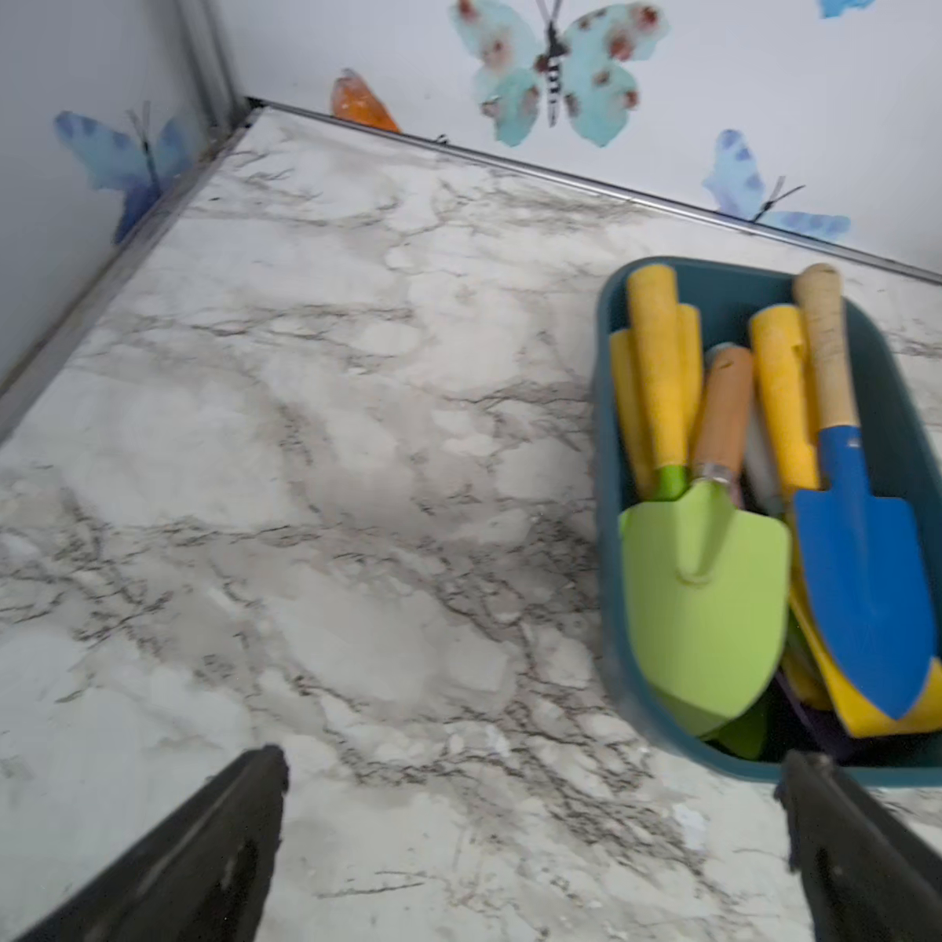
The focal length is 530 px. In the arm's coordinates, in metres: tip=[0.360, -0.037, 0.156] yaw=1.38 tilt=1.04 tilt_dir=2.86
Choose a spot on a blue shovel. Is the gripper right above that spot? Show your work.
Blue shovel: pixel (861, 586)
Where the gripper would land: (478, 811)
Offset right in the picture: about 0.162 m
Offset up in the picture: about 0.079 m
Picture right, in the arm's axes = (cos(yaw), sin(yaw)) = (cos(1.38), sin(1.38)) = (0.190, 0.982)
Picture up, in the arm's axes = (-sin(yaw), cos(yaw)) = (-0.982, 0.190)
Move = offset right * picture right + offset up * picture up = 0.162 * (0.190, 0.982) + 0.079 * (-0.982, 0.190) = (-0.047, 0.174) m
New position = tip + move = (0.360, -0.037) + (-0.047, 0.174) = (0.313, 0.137) m
Distance to move = sqrt((-0.047)^2 + 0.174^2) = 0.180 m
Lined up (within 0.02 m)? 0.180 >= 0.02, so no
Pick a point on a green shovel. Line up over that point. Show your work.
Green shovel: pixel (701, 603)
Where the gripper would land: (478, 811)
Offset right in the picture: about 0.086 m
Offset up in the picture: about 0.068 m
Picture right, in the arm's axes = (cos(yaw), sin(yaw)) = (cos(1.38), sin(1.38)) = (0.190, 0.982)
Picture up, in the arm's axes = (-sin(yaw), cos(yaw)) = (-0.982, 0.190)
Move = offset right * picture right + offset up * picture up = 0.086 * (0.190, 0.982) + 0.068 * (-0.982, 0.190) = (-0.050, 0.097) m
New position = tip + move = (0.360, -0.037) + (-0.050, 0.097) = (0.310, 0.060) m
Distance to move = sqrt((-0.050)^2 + 0.097^2) = 0.109 m
Already lined up (within 0.02 m)? 0.109 >= 0.02, so no
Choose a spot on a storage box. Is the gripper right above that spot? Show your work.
Storage box: pixel (929, 770)
Where the gripper would land: (478, 811)
Offset right in the picture: about 0.155 m
Offset up in the picture: about 0.011 m
Picture right, in the arm's axes = (cos(yaw), sin(yaw)) = (cos(1.38), sin(1.38)) = (0.190, 0.982)
Picture up, in the arm's axes = (-sin(yaw), cos(yaw)) = (-0.982, 0.190)
Move = offset right * picture right + offset up * picture up = 0.155 * (0.190, 0.982) + 0.011 * (-0.982, 0.190) = (0.019, 0.154) m
New position = tip + move = (0.360, -0.037) + (0.019, 0.154) = (0.379, 0.117) m
Distance to move = sqrt(0.019^2 + 0.154^2) = 0.155 m
Lined up (within 0.02 m)? 0.155 >= 0.02, so no
